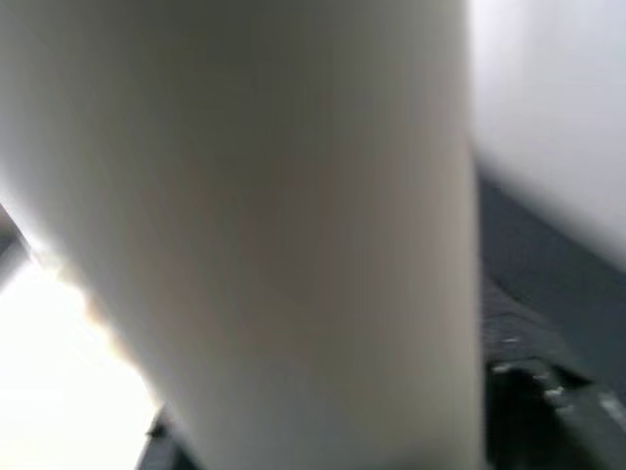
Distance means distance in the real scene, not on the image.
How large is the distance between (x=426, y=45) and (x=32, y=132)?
46 millimetres

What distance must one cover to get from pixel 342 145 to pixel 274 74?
1.1cm

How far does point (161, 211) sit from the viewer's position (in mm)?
47

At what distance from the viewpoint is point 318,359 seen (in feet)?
0.19

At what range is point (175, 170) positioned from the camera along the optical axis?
4.5 cm

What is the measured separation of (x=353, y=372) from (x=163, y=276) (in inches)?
1.20

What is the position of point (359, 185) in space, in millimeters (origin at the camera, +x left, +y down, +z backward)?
(-6, -5, -47)

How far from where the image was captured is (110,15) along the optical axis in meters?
0.04

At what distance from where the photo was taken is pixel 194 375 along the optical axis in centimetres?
6.0

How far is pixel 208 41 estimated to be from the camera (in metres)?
0.04

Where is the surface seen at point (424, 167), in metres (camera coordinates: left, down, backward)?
(-0.014, -0.008, -0.049)

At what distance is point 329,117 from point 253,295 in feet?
0.08

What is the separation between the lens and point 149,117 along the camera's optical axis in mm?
42

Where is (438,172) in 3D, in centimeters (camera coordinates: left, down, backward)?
(-1.6, -0.7, -5.1)

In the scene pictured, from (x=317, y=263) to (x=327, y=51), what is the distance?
2.5 centimetres

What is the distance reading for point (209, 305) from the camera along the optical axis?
0.174 ft

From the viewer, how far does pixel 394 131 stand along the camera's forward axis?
4.6 cm

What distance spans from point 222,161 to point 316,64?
1.4 cm
